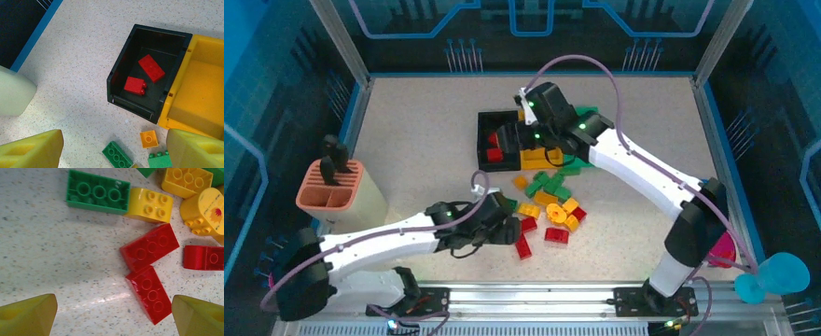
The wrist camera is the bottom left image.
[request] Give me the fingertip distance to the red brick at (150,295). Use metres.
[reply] About 0.080m.
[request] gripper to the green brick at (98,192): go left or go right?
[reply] Going by the photo, left.
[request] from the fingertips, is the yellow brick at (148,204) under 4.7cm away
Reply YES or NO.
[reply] NO
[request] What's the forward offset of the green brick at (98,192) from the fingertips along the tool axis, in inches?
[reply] It's 3.5in.
